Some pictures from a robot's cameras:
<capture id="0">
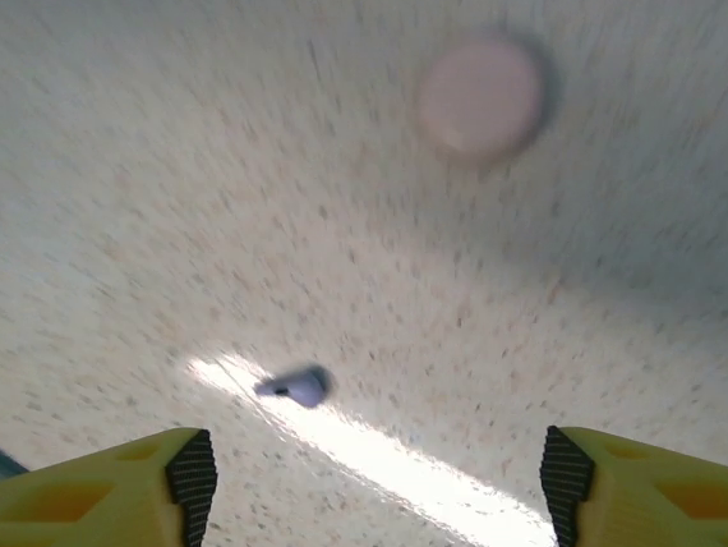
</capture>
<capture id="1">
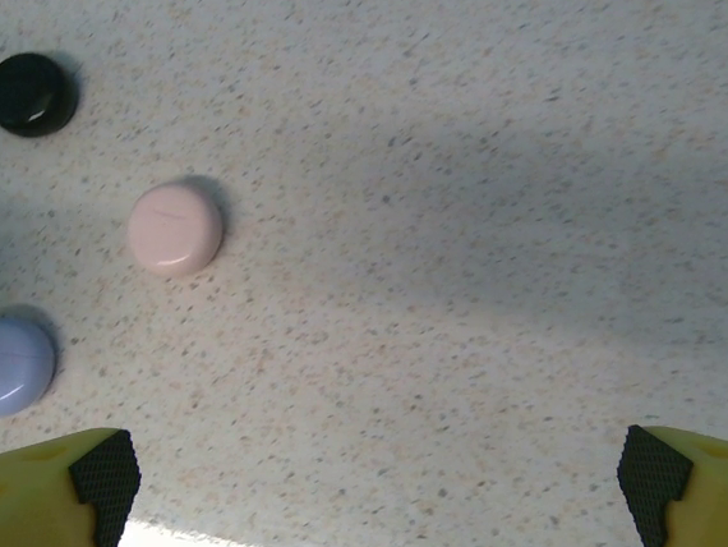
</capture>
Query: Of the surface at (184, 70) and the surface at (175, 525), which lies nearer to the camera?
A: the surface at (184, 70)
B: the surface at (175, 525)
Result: B
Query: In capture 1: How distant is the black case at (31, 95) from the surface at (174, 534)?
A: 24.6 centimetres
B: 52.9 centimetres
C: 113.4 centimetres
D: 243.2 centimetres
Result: A
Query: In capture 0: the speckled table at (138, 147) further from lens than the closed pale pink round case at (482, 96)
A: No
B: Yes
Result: B
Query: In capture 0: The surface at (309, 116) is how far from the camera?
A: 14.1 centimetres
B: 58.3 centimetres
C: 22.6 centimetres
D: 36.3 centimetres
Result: C
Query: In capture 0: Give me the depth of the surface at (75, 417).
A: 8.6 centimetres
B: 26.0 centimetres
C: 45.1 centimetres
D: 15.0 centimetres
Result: B
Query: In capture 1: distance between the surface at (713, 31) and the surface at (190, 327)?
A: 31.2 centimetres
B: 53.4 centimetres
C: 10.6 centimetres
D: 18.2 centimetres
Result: A
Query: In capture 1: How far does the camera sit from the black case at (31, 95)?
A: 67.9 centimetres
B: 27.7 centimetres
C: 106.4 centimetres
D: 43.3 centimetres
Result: B
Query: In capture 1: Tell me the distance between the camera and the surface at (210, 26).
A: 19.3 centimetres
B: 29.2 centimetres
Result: B
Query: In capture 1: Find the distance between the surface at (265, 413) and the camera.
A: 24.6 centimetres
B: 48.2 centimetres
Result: A
